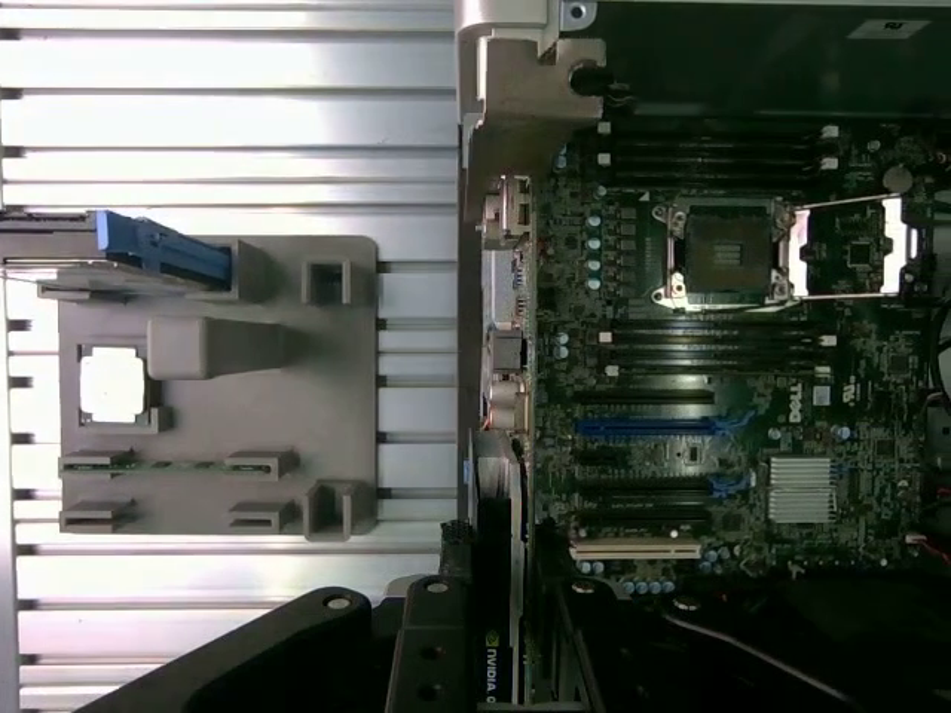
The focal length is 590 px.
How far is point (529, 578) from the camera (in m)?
0.130
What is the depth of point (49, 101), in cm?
40.4
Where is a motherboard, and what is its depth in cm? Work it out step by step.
Pixel: (728, 274)
Edge pixels: (726, 576), (736, 123)
Span in pixels = sqrt((736 - 726)^2 + (576 - 123)^2) = 453 px
Real span: about 30.6 cm
Depth = focal length * real span / span in pixels = 590 * 30.6 / 453 = 39.9 cm
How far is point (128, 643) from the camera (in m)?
0.418
